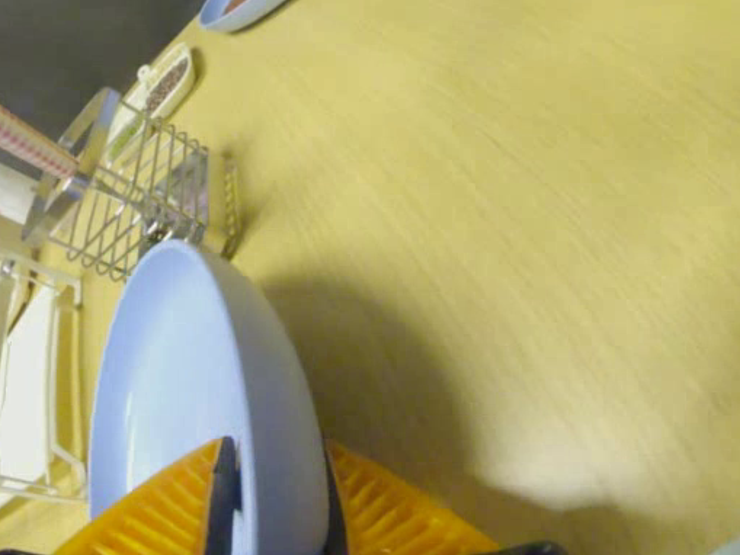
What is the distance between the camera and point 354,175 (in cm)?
21.5

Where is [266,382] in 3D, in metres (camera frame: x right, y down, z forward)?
(-0.022, 0.027, 0.103)

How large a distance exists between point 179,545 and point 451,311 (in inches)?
4.48

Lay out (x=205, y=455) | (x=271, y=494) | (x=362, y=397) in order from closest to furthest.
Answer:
(x=271, y=494) → (x=205, y=455) → (x=362, y=397)

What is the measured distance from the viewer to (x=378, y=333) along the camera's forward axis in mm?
170

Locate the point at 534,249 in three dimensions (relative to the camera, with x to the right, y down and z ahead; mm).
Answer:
(54, -10, 149)

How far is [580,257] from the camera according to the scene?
138mm

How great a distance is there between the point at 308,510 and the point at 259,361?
4.1 cm

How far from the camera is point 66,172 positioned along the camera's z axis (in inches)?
6.42

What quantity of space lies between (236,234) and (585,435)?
20.2 centimetres

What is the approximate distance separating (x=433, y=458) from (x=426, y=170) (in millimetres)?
125

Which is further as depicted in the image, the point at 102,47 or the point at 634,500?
the point at 102,47

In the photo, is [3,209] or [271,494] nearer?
[271,494]

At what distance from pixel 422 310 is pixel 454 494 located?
2.82 inches

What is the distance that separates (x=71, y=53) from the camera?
63.5cm

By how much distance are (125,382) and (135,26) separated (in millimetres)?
756

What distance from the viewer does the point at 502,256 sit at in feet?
0.507

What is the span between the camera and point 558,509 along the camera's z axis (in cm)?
10.8

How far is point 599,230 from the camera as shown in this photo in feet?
0.450

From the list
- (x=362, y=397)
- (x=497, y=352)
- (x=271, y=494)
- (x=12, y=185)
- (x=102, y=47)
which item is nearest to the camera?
(x=271, y=494)

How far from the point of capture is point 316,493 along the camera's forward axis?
93 millimetres

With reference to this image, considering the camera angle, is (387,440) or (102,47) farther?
(102,47)

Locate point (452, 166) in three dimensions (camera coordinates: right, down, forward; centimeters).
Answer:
(3.4, -5.0, 18.3)
